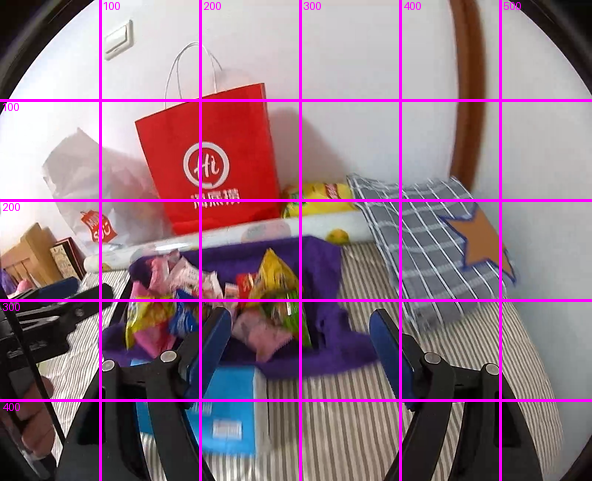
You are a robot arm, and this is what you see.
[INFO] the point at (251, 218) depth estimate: 40.6 centimetres
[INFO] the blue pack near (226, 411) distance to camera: 15.2 centimetres
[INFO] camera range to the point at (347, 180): 47.8 centimetres
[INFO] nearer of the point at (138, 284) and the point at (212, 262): The point at (138, 284)
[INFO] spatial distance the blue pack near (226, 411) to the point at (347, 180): 46.9 centimetres
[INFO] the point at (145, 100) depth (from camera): 32.6 centimetres
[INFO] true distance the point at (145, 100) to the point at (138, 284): 39.8 centimetres
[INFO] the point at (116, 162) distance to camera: 31.3 centimetres
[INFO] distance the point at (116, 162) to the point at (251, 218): 31.2 centimetres
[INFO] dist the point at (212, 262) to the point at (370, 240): 27.3 centimetres
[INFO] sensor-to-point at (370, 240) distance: 38.8 centimetres
